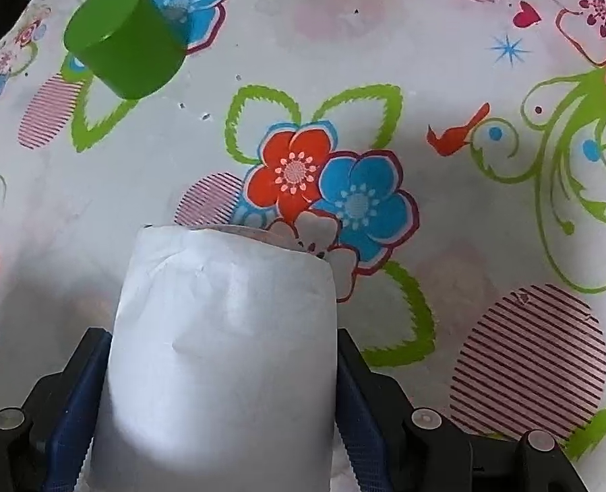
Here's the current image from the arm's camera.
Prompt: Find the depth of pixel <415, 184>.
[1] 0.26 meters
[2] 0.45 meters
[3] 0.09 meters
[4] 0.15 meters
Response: 4

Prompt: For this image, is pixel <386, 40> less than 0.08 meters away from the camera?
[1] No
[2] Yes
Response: 1

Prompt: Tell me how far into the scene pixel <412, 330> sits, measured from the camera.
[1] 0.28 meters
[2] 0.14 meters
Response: 2

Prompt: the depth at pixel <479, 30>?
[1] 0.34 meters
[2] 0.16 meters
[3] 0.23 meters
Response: 2

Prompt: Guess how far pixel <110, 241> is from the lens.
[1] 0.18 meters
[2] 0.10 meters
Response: 1

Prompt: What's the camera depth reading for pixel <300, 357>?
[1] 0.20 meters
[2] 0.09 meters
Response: 2

